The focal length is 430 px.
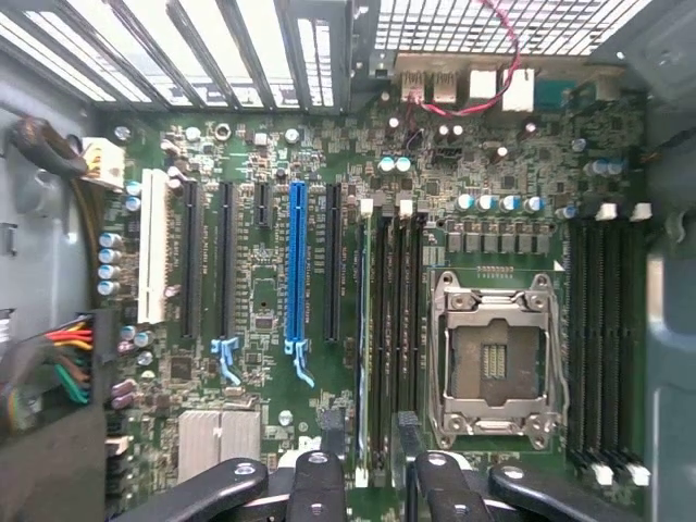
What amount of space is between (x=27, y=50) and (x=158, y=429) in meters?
0.201

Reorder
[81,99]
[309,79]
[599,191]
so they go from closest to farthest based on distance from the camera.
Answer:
[309,79], [81,99], [599,191]

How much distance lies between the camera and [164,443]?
0.248 metres

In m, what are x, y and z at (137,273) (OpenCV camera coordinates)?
(-0.123, 0.004, 0.250)

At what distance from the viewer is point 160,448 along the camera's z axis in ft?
0.812

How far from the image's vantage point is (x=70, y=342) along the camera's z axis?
0.698ft

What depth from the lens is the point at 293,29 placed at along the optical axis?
0.165 meters

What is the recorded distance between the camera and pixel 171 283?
9.83 inches

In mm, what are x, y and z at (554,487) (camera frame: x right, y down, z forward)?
(45, 48, 92)

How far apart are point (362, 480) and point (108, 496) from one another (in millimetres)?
144

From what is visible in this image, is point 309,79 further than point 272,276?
No

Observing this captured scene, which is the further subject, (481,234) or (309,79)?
(481,234)

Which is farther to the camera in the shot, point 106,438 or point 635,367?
point 635,367

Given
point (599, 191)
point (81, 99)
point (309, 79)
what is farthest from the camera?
point (599, 191)

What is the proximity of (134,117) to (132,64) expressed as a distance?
0.060m

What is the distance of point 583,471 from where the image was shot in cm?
23.6

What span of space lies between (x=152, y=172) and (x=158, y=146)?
2.4cm

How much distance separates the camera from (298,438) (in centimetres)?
24.9

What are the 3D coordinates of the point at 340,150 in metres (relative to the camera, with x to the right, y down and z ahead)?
(-0.004, -0.068, 0.254)

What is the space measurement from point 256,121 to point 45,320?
0.156m

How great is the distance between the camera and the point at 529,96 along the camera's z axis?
0.226 m

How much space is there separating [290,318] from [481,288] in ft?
0.366

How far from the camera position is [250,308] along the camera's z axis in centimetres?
25.1
